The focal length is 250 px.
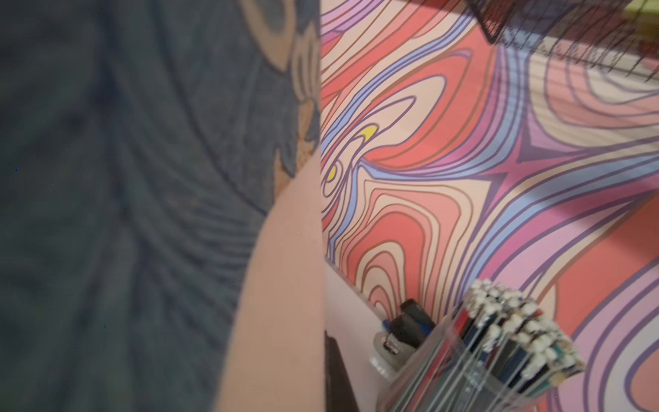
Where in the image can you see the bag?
[131, 180]

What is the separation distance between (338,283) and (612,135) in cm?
38.4

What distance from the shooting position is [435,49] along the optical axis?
0.377 metres

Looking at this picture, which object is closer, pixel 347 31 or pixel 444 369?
pixel 444 369

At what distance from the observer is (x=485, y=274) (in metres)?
0.350

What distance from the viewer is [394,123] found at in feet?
1.391

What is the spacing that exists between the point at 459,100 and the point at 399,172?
125 millimetres

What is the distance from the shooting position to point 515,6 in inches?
12.19

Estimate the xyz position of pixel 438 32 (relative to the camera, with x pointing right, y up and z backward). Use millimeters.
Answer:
(159, 237, -374)

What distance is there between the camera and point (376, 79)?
44.0cm

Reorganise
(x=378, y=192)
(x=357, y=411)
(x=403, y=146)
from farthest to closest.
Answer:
1. (x=378, y=192)
2. (x=403, y=146)
3. (x=357, y=411)

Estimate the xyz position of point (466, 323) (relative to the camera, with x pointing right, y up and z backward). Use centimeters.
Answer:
(11.4, -9.2, -21.0)

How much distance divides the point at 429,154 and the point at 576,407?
1.097 ft

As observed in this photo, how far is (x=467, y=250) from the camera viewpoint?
0.362 m

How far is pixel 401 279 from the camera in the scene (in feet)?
1.390

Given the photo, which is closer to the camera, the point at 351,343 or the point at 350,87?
the point at 351,343

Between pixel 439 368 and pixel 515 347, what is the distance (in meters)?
0.070

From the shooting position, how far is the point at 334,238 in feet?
1.673
